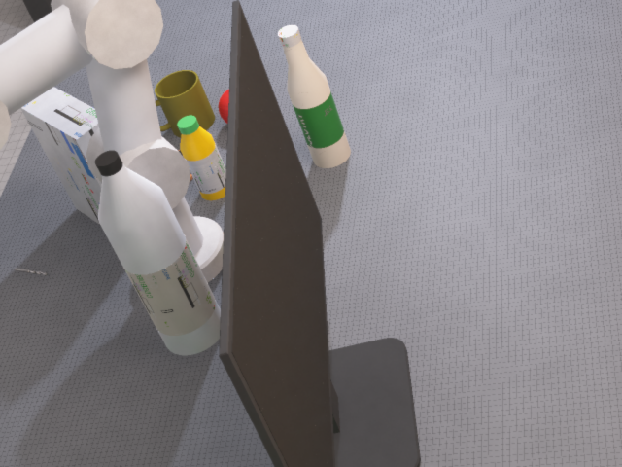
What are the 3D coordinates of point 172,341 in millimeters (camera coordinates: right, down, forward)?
(-185, 145, 1601)

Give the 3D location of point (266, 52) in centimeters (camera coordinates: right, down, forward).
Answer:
(-7.8, -32.1, 212.4)

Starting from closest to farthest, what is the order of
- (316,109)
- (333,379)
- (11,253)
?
(333,379), (316,109), (11,253)

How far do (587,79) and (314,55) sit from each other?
494mm

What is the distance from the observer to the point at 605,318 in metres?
1.451

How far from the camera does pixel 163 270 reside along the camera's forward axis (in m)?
1.514

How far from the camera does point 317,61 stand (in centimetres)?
205.4

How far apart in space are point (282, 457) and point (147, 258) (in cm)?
49.5

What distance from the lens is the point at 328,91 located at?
175.6 cm

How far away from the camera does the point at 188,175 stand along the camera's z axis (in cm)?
161.8

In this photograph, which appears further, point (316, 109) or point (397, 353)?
point (316, 109)

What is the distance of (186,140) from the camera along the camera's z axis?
1.787 meters

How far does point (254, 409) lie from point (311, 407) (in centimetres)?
23.8

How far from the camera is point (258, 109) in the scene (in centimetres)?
134.4

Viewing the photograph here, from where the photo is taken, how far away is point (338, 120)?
1794 millimetres

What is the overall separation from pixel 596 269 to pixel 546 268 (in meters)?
0.063

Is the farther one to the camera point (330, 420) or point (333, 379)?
point (333, 379)

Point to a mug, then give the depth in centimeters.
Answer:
[183,100], 194.8 centimeters
